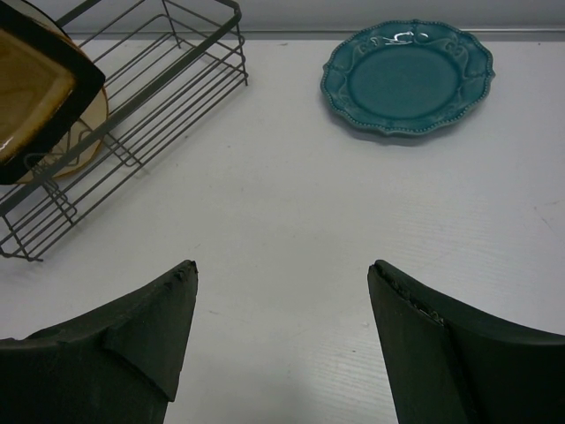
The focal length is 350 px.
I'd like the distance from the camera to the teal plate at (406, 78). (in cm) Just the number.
43.7
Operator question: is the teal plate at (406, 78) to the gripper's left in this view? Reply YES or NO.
NO
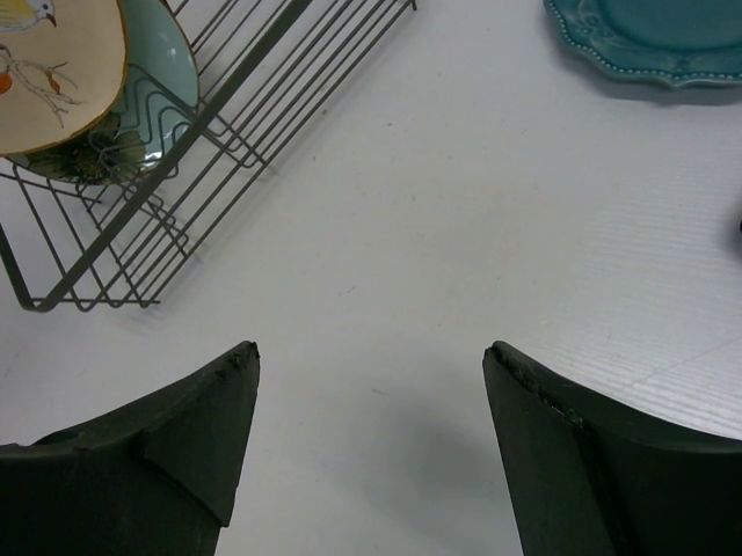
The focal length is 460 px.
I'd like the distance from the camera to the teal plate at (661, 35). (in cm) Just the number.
29.5
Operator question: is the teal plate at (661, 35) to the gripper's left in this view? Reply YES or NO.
NO
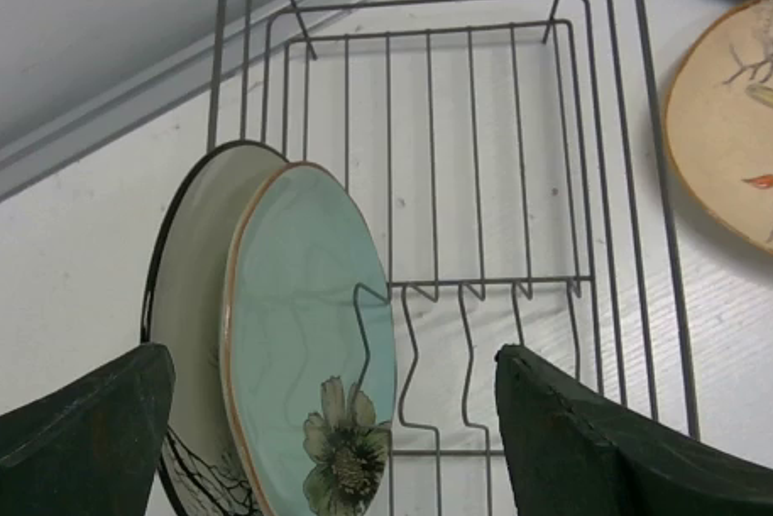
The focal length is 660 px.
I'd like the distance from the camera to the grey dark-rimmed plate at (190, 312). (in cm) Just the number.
26.2
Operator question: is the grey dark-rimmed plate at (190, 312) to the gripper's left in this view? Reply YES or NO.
YES
